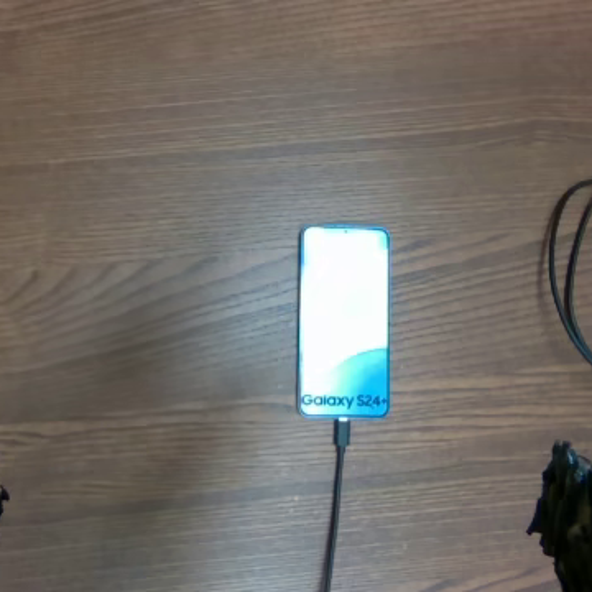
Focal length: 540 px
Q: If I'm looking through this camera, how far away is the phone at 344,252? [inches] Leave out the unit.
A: 17.7
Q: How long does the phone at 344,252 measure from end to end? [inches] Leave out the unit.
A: 6.2
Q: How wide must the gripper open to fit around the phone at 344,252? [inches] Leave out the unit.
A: 2.9
